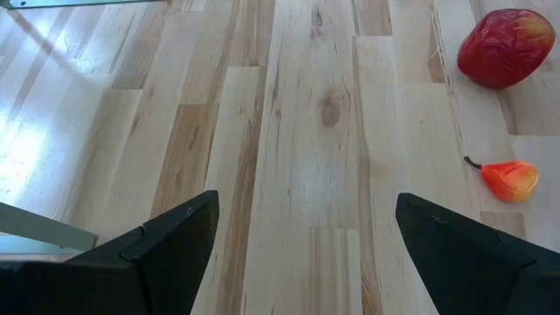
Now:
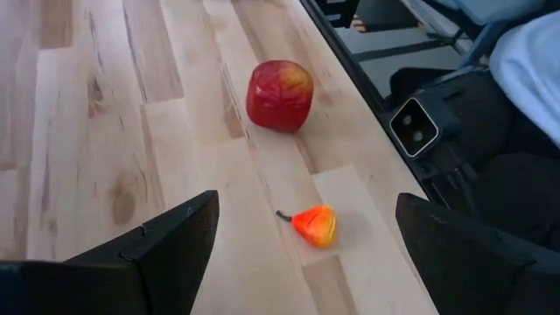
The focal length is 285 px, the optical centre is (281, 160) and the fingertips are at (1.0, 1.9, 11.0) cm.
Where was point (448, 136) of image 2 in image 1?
out of view
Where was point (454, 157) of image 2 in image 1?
out of view
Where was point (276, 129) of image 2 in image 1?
[482, 83]
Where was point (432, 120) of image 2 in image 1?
out of view
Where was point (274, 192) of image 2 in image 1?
[465, 140]
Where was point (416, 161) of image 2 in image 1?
out of view
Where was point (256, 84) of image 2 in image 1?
[487, 29]
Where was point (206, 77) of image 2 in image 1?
[415, 21]
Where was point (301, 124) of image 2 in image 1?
[519, 80]
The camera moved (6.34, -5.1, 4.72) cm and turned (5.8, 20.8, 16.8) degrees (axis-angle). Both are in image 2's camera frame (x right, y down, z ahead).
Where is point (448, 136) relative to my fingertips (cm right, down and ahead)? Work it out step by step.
Same point in image 1: out of view, so can't triangulate
Depth ≈ 23.2 cm
Right of the camera = (x - centre x) * depth / focal length = (448 - 281) * 23.2 / 285 = 13.6 cm
Down from the camera = (y - centre y) * depth / focal length = (136 - 160) * 23.2 / 285 = -2.0 cm
From the fingertips = (right, down, depth) - fingertips = (13.6, -2.0, 23.2) - (1.0, 1.9, 11.0) = (12.6, -3.9, 12.2) cm
Is that point where the fingertips would close? no
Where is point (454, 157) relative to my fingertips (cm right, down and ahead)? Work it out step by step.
Same point in image 1: out of view, so can't triangulate
Depth ≈ 23.5 cm
Right of the camera = (x - centre x) * depth / focal length = (454 - 281) * 23.5 / 285 = 14.3 cm
Down from the camera = (y - centre y) * depth / focal length = (157 - 160) * 23.5 / 285 = -0.2 cm
From the fingertips = (right, down, depth) - fingertips = (14.3, -0.2, 23.5) - (1.0, 1.9, 11.0) = (13.3, -2.1, 12.5) cm
Is that point where the fingertips would close? no
